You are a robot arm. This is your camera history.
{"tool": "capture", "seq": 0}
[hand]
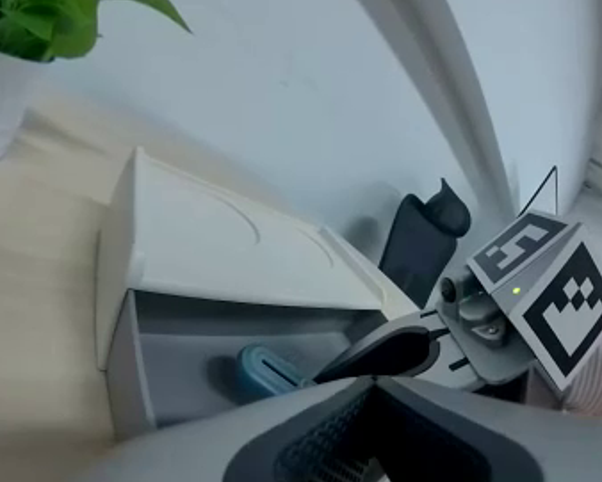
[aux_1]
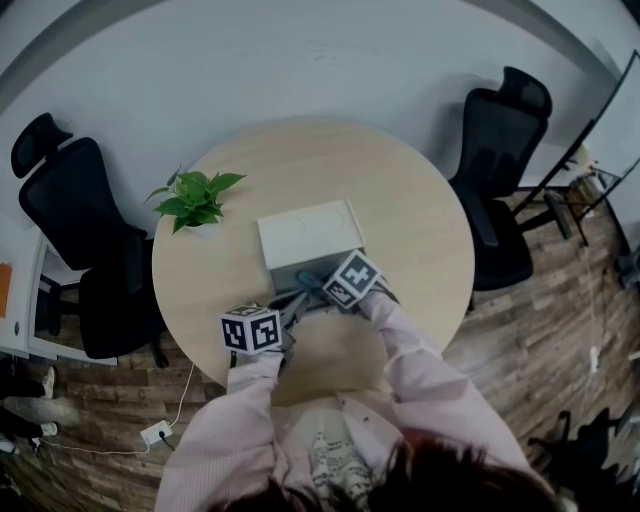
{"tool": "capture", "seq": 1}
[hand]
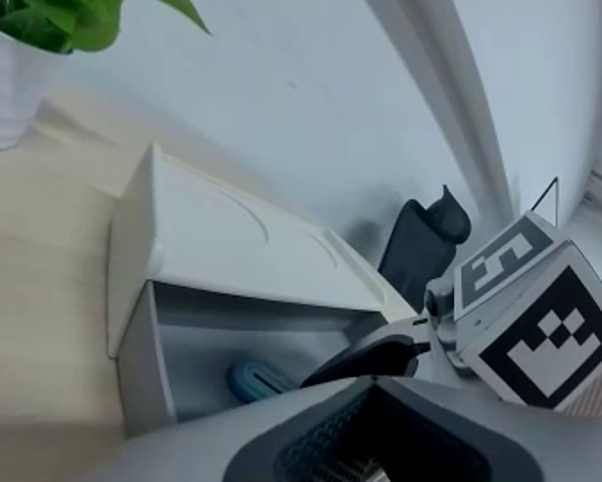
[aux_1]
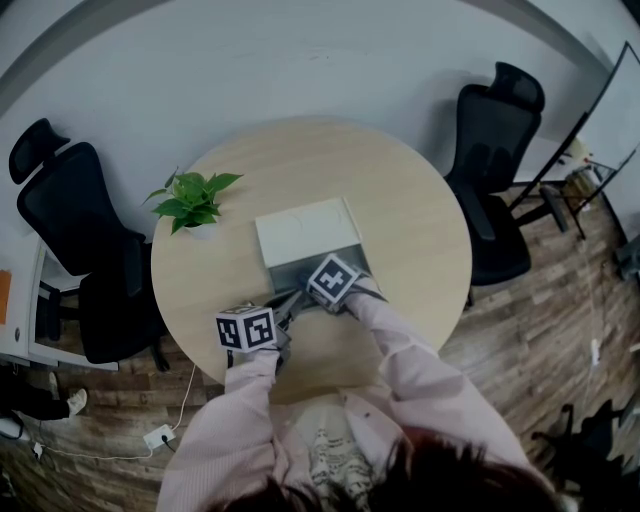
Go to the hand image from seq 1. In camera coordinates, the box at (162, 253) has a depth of 0.13 m.
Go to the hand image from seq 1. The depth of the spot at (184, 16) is 0.50 m.
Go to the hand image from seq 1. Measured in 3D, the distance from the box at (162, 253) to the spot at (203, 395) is 0.09 m.
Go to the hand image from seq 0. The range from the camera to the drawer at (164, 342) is 0.17 m.
